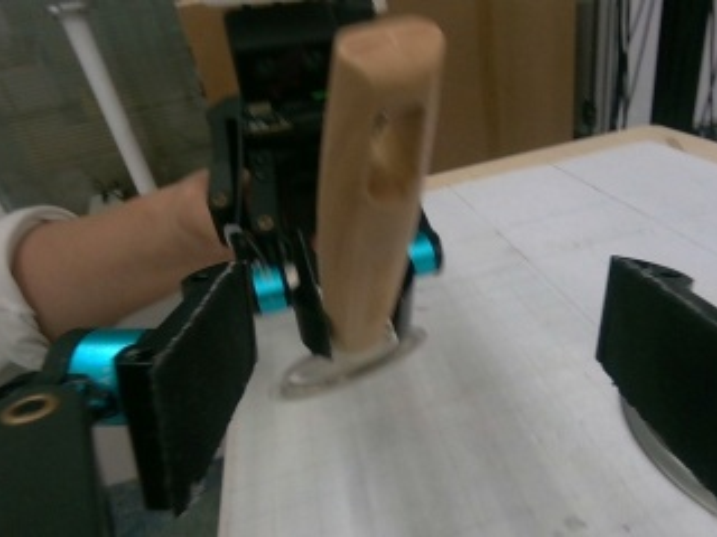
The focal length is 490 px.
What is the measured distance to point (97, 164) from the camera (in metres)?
2.383

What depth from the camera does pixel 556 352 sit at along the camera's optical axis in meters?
0.304

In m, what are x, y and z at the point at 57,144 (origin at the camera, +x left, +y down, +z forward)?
(1.404, -0.581, 2.310)

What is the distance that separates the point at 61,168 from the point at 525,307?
2574 mm

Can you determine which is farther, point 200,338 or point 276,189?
point 276,189

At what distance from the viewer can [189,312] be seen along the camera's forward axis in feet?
0.270

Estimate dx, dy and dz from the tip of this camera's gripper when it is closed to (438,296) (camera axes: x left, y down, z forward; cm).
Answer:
(-5.1, 1.6, 27.4)

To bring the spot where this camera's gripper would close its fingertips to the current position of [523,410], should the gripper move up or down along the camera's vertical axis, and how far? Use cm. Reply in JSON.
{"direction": "down", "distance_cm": 7.3}

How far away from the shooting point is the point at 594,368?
28.6 centimetres

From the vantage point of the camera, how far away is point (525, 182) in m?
0.548

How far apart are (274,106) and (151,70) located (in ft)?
8.603

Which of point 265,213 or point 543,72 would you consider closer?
point 265,213

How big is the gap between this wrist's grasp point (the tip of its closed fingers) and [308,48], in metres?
0.134

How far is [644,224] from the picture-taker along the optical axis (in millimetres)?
417

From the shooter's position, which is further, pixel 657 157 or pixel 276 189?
pixel 657 157

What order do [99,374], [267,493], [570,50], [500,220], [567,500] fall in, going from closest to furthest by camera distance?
[99,374] < [567,500] < [267,493] < [500,220] < [570,50]

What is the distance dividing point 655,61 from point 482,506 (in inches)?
59.29

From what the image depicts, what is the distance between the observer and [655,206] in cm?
43.9

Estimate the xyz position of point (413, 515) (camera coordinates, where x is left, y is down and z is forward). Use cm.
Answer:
(-2.6, 11.7, 22.9)

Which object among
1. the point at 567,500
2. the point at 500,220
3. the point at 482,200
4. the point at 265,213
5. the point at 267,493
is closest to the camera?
the point at 265,213

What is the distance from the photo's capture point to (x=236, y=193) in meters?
0.189

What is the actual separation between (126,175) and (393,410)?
8.106 ft

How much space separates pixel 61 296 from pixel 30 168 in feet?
8.016

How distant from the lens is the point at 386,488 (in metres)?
0.245

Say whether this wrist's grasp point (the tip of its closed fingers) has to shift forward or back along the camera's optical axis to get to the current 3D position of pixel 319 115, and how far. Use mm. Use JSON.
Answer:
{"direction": "forward", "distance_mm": 96}

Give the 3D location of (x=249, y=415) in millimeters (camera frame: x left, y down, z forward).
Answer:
(69, 93, 312)

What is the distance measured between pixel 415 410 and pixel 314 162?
0.158 m
